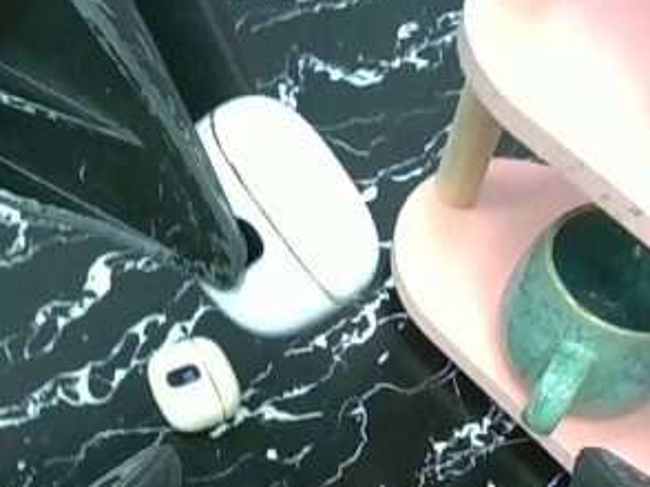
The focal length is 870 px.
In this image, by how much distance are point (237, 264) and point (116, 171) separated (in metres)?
0.03

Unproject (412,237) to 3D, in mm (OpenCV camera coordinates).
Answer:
(56, -3, 556)

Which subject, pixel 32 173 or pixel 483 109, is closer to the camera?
pixel 32 173

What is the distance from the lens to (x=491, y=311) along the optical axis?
524 millimetres

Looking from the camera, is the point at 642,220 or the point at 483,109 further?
the point at 483,109

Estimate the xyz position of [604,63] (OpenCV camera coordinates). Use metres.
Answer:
(0.134, -0.085, 0.419)

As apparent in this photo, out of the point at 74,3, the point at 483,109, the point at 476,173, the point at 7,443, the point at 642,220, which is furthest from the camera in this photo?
the point at 476,173

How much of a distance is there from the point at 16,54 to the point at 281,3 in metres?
0.57

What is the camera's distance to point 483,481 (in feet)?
1.58

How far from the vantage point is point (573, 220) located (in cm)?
46.6

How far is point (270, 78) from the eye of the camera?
680 mm

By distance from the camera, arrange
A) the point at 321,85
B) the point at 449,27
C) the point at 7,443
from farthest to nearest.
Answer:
1. the point at 449,27
2. the point at 321,85
3. the point at 7,443

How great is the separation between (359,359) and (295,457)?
78 millimetres

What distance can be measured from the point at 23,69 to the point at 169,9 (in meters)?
0.04

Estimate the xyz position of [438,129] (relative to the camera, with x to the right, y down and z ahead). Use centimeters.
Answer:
(8.7, -8.5, 66.9)

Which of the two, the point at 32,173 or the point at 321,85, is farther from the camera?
the point at 321,85

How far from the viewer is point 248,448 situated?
48.0cm

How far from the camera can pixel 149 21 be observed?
21.5cm

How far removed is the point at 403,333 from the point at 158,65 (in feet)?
1.23

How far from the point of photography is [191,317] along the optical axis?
53.2 cm

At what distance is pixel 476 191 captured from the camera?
22.36 inches

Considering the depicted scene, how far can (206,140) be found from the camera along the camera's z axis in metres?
0.20

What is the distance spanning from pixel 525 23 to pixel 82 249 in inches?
11.81
